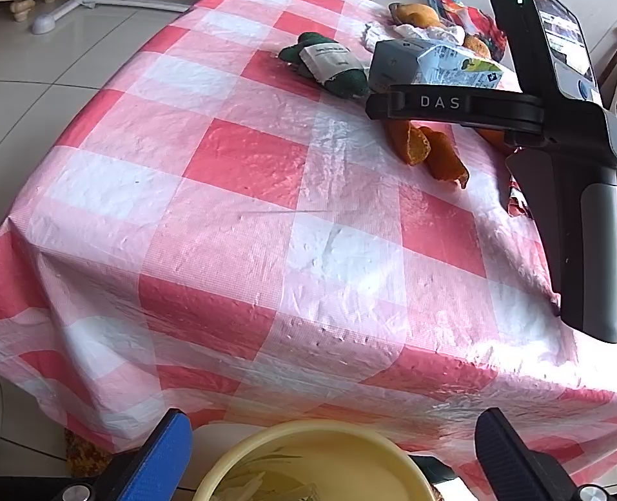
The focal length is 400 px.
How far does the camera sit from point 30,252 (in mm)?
150

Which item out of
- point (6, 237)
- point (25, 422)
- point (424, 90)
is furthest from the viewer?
point (25, 422)

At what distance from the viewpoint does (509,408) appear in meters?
0.212

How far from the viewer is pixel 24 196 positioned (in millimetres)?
152

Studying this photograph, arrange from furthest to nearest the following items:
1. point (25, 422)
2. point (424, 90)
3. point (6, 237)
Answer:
point (25, 422)
point (424, 90)
point (6, 237)

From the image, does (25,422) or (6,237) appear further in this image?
(25,422)

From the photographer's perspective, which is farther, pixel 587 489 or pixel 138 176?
pixel 138 176

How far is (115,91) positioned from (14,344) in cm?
17.0

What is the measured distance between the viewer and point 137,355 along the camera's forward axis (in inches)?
8.06

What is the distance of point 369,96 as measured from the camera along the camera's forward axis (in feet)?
0.909

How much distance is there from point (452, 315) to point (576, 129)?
124 mm

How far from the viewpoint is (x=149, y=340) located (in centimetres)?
19.0

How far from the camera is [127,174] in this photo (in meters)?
0.179

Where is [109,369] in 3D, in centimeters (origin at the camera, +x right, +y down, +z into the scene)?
(-12.2, 6.8, 21.0)

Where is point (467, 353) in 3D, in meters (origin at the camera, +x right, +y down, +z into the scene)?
(0.080, 0.051, 0.184)

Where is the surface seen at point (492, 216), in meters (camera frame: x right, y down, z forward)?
(0.131, -0.027, 0.262)

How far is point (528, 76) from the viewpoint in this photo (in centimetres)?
18.9

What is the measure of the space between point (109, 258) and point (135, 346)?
0.065 metres

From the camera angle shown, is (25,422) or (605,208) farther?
(25,422)

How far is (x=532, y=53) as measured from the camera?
18.3cm

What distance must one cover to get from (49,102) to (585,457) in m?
1.258

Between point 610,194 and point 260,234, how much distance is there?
0.658ft

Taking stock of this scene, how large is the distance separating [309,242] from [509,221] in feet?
0.550
